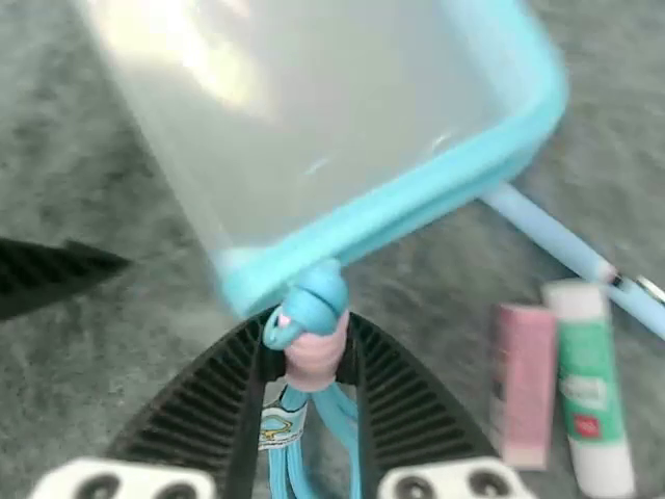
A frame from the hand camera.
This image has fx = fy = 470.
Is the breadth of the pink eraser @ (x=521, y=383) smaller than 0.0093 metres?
no
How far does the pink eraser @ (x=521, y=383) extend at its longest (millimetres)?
Estimated 59 millimetres.
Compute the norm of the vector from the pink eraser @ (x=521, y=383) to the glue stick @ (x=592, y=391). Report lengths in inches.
Somewhere around 1.1 inches.
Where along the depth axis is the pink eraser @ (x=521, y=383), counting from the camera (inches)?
Maybe 6.7 inches.
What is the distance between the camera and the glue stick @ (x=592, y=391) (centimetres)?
It's roughly 17.1 centimetres from the lens.
